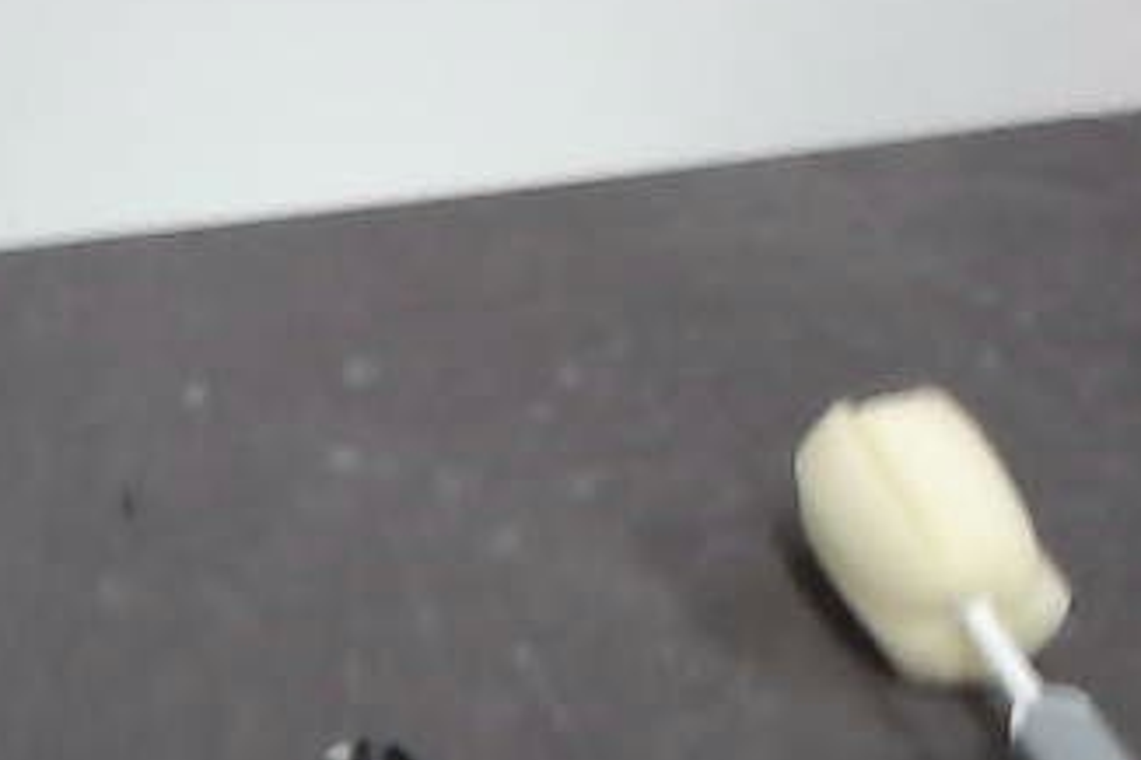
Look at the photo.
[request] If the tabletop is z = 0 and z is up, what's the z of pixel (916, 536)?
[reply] 4 centimeters
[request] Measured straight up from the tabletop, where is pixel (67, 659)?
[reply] 0 centimeters
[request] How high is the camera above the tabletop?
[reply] 26 centimeters
